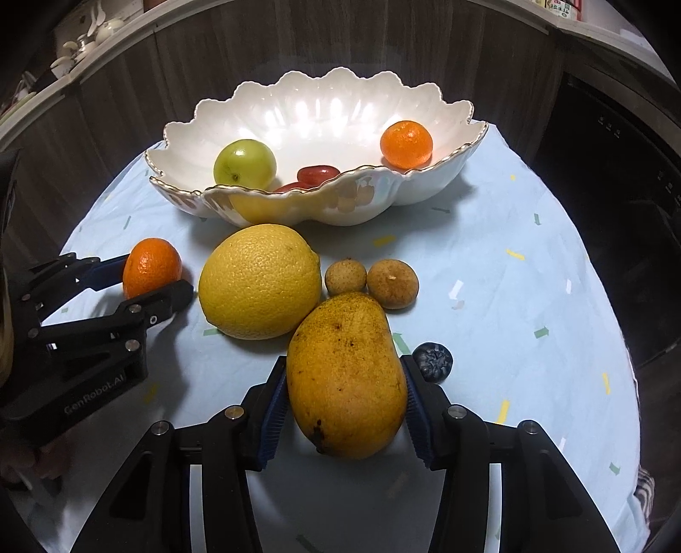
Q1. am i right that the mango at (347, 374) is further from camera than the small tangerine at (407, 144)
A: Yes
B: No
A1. B

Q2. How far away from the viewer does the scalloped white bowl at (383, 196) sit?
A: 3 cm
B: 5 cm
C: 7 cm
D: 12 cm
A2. D

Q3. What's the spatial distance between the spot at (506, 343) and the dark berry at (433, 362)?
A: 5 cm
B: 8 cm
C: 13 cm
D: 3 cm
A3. A

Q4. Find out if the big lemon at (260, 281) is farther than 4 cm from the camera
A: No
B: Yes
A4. B

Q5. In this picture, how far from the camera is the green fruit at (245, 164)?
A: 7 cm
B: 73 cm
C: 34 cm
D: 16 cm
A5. D

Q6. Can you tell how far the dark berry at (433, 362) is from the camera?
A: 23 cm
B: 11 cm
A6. B

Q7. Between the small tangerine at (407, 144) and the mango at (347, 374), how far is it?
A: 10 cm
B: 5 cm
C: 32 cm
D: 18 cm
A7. D

